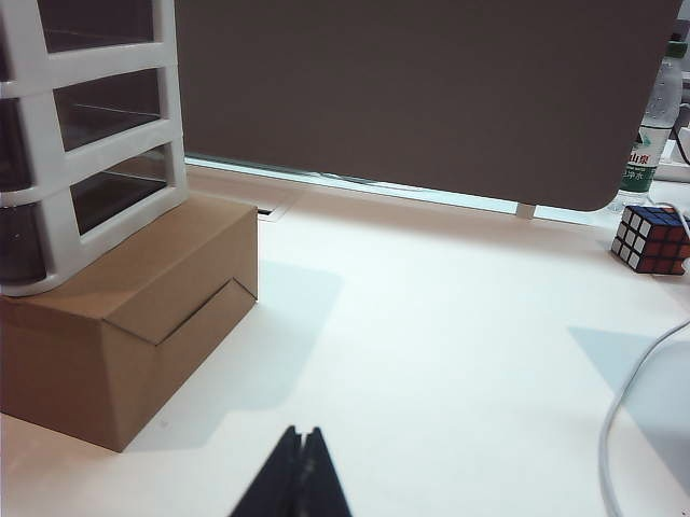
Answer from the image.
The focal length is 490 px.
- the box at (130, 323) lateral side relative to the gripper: left
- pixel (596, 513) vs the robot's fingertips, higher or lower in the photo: lower
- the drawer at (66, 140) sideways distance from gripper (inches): 5.6 left
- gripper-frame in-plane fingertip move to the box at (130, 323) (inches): 4.4 left / 3.4 down
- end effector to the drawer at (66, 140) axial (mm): 184
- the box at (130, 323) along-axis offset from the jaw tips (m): 0.142
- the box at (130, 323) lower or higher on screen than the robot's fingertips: higher
